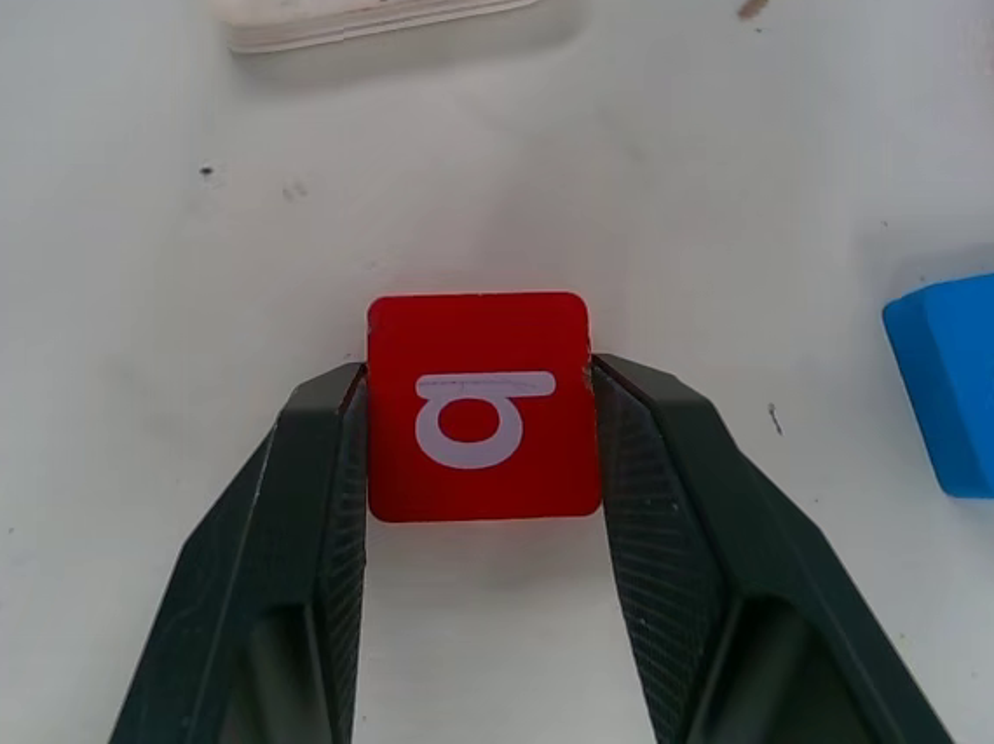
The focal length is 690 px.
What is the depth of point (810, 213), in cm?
11.5
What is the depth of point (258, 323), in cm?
11.0
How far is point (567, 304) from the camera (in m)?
0.10
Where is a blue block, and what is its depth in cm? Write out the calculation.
Pixel: (949, 330)
Opposite edges: (948, 283), (948, 492)
Span in pixels = 492 − 283 = 209 px
Physical span ≈ 3.2 cm
Distance from the camera = focal length × physical span / span in pixels = 690 × 3.2 / 209 = 10.6 cm
